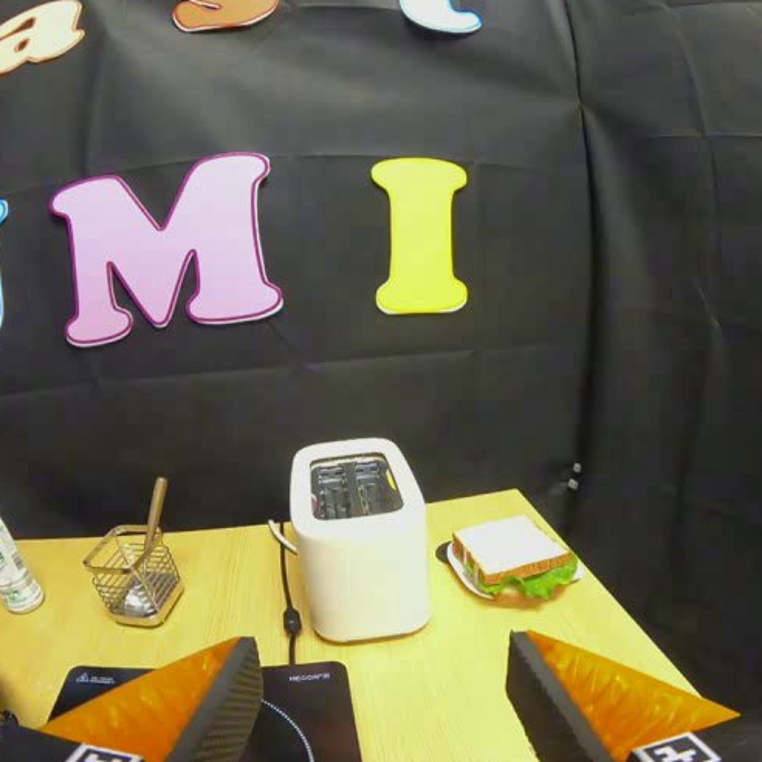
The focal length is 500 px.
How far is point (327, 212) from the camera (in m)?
0.75
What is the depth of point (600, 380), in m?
0.92
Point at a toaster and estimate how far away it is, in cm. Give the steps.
Position in the image: (356, 499)
Opposite edges: (297, 546), (428, 531)
Apparent span = √((428 - 297)² + (546 - 531)²) = 132 px
True span ≈ 11.8 cm
Distance from the camera = focal length · true span / apparent span = 500 · 11.8 / 132 = 44.7 cm
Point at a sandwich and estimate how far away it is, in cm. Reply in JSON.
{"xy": [508, 556], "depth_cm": 51.6}
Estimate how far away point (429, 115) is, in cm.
73.2
